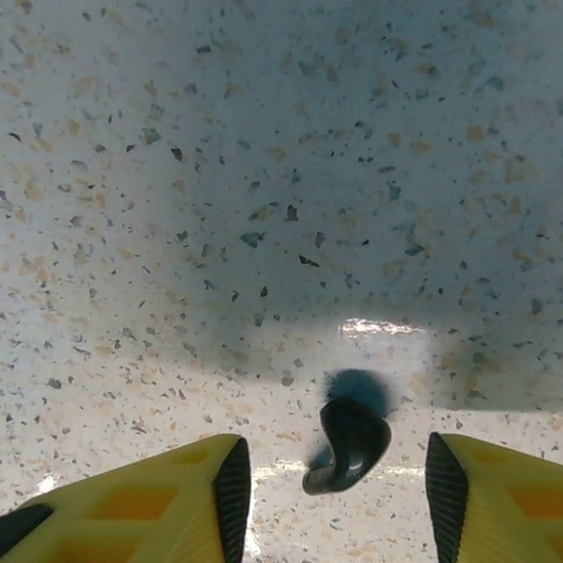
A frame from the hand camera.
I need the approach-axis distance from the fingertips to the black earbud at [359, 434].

I'd say 6 millimetres.

